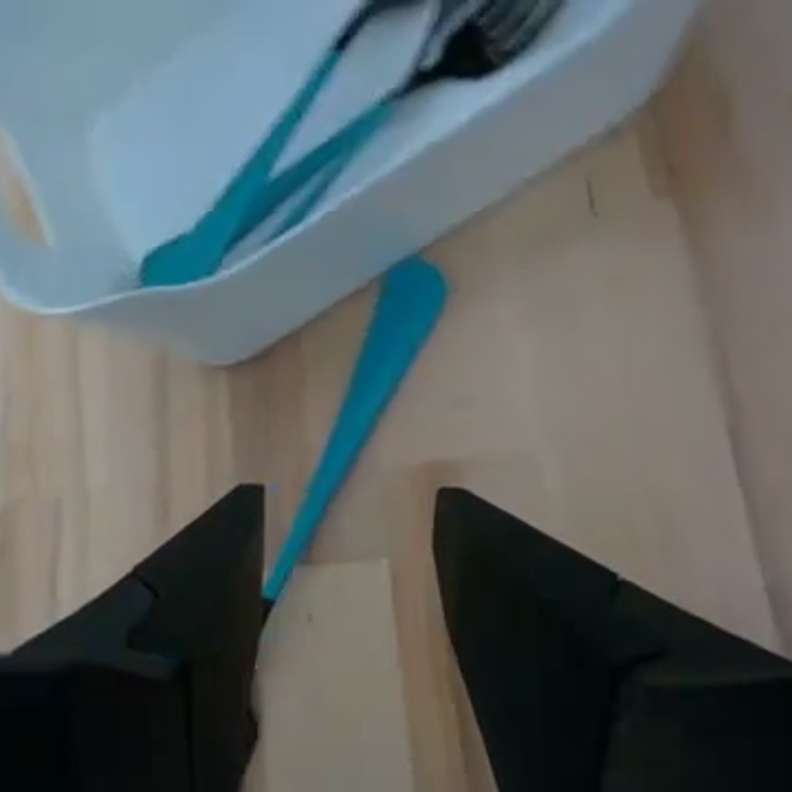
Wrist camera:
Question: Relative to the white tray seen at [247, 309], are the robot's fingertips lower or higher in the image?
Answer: lower

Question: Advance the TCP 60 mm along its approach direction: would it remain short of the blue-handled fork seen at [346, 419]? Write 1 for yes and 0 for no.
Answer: 1

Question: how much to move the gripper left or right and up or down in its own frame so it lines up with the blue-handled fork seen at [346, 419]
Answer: 0.4 cm right, then 2.2 cm down

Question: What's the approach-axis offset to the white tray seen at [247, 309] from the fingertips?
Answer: 9.5 cm

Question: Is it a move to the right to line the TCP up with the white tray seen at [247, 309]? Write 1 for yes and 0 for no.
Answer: 0

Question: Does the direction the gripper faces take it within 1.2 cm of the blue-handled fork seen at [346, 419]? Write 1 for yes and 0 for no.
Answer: 0

